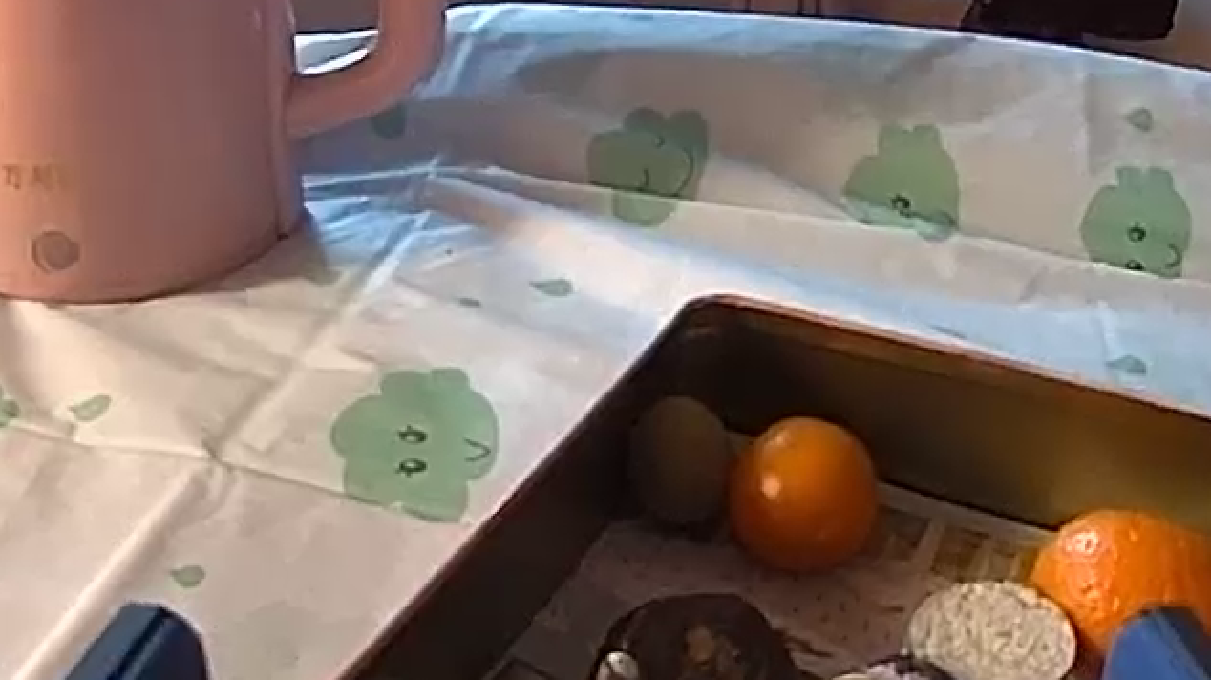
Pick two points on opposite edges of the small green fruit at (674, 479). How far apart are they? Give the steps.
True size ≈ 3.1 cm
Endpoints: (662, 528), (696, 399)
Size in pixels = sqrt((696 - 662)^2 + (528 - 399)^2) = 133 px
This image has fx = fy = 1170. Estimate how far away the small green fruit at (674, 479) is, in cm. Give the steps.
Distance from the camera = focal length * true size / size in pixels = 1170 * 3.1 / 133 = 27.3 cm
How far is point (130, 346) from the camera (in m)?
0.33
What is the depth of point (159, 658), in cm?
9.7
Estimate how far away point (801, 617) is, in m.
0.25
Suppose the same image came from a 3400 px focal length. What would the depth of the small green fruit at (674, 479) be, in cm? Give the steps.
Distance from the camera = focal length * true size / size in pixels = 3400 * 3.1 / 133 = 79.2 cm
